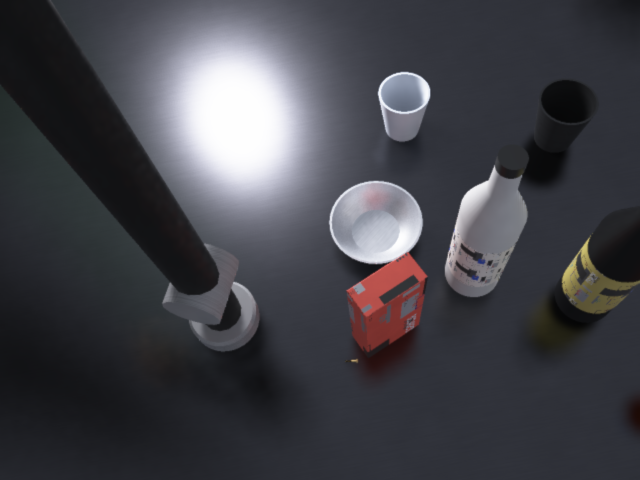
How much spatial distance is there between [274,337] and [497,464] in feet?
1.09

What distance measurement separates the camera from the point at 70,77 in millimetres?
393

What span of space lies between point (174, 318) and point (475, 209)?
45.8cm

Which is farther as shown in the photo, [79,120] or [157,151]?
[157,151]

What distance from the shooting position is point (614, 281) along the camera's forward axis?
2.317ft

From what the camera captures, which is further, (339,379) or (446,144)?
(446,144)

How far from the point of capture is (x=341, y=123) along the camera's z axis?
3.318 ft

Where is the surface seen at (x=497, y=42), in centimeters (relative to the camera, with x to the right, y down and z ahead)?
(30.3, -33.7, 105.5)

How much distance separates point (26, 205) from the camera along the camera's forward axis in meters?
1.00

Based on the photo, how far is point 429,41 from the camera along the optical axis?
1.07 metres

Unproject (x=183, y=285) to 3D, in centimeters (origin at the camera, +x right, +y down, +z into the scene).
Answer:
(-15.1, 5.1, 68.5)

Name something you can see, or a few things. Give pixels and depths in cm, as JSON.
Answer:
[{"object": "cup", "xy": [566, 109], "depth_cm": 94.5}, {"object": "bowl", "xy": [375, 222], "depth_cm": 92.5}]

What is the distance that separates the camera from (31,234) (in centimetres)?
97.2

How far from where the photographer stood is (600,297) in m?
0.75

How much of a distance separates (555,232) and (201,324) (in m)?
0.52

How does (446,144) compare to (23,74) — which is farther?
(446,144)

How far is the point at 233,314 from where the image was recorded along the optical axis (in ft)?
2.69

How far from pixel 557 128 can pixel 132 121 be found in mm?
681
